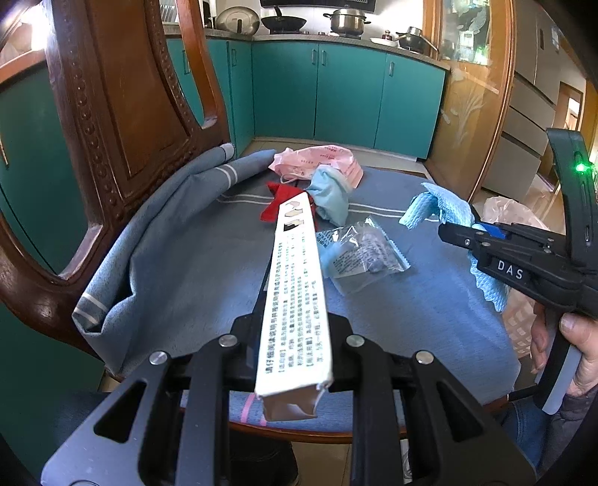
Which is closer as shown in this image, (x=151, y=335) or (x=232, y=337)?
(x=232, y=337)

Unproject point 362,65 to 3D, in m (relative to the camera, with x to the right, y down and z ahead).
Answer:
(0.452, -1.074, 1.054)

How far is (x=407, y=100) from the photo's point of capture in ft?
3.751

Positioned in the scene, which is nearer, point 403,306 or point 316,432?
point 316,432

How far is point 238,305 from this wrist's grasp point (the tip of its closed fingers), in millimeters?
90

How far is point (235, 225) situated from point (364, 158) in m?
1.371

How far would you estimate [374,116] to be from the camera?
1286 millimetres

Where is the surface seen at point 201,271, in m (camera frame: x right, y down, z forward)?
(-0.094, 0.033, 0.231)

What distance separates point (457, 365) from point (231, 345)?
0.201 metres

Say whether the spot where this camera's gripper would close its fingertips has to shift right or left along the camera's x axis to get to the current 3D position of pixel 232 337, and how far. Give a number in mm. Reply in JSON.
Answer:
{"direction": "left", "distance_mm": 21}

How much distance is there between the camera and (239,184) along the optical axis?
0.345 meters

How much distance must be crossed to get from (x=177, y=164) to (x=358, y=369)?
27.2 centimetres

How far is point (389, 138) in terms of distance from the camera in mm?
1376

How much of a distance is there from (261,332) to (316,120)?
1.562 metres

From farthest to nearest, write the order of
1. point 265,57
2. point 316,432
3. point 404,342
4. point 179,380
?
point 265,57
point 404,342
point 316,432
point 179,380

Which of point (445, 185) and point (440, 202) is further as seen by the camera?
point (445, 185)

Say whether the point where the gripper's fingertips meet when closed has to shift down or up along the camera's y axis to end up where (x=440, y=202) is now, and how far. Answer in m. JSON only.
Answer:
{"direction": "up", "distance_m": 0.067}

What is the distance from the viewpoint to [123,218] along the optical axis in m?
0.165

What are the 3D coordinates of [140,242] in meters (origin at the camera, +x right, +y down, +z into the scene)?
(-0.127, 0.001, 0.167)

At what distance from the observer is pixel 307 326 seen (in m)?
0.075

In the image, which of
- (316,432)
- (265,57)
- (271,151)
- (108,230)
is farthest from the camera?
(265,57)

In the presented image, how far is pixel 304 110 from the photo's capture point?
4.425ft

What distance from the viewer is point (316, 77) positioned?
1169 millimetres

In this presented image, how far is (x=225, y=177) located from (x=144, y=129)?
12.4 cm

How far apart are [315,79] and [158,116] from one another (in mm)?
1344

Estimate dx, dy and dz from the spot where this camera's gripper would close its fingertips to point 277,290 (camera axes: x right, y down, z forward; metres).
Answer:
(-0.005, -0.014, -0.037)

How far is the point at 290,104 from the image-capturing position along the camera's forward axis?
1.329m
